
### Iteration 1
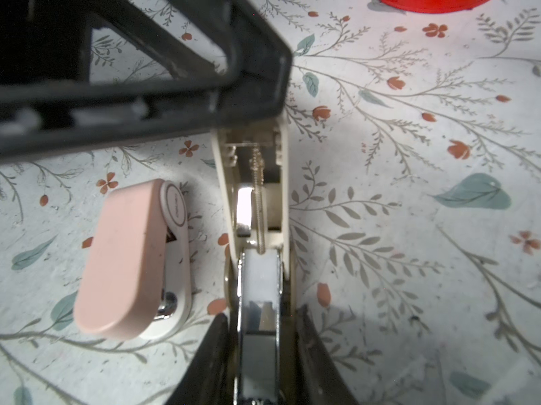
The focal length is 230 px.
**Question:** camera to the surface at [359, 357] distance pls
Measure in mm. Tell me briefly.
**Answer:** 94 millimeters.


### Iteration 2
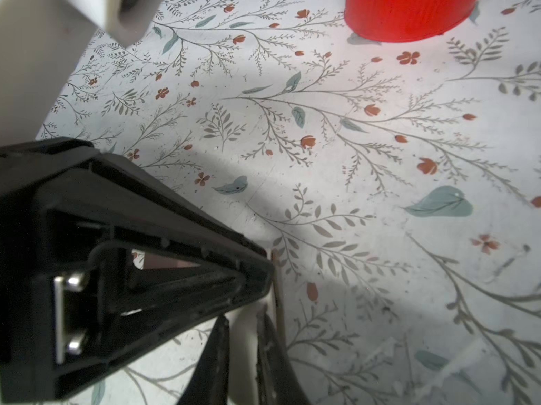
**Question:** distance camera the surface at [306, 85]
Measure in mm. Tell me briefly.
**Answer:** Somewhere near 210 millimeters.

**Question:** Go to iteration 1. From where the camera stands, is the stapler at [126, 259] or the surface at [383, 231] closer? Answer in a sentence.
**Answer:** I'd say the stapler at [126, 259].

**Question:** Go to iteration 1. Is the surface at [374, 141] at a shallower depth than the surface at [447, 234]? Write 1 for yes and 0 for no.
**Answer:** 0

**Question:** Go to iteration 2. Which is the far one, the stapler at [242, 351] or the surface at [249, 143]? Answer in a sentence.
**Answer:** The surface at [249, 143] is deeper.

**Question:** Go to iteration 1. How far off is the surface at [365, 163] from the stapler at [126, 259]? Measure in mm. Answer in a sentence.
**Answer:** It comes to 122 millimeters.

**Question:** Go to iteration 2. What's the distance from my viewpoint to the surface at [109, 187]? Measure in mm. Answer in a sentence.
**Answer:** I'd say 68 millimeters.

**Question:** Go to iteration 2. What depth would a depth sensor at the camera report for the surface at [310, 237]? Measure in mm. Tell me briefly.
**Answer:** Looks like 151 millimeters.

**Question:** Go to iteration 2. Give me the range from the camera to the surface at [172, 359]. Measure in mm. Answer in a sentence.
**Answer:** It's roughly 132 millimeters from the lens.

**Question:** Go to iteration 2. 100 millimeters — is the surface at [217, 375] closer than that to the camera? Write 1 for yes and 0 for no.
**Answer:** 1

